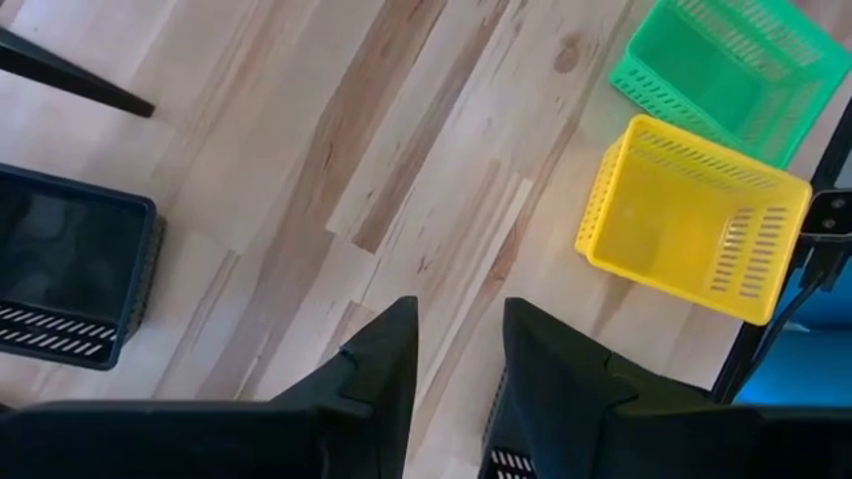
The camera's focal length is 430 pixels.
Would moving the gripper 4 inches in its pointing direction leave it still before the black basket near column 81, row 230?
Yes
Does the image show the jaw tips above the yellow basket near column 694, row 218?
No
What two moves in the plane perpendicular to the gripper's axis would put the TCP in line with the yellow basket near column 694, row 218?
Right 8.7 inches and down 2.1 inches
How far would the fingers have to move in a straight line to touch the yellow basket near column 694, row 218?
Approx. 13.6 inches
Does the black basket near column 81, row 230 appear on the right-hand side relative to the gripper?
No
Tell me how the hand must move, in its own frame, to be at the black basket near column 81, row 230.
Left 10.6 inches, down 1.7 inches and forward 8.0 inches
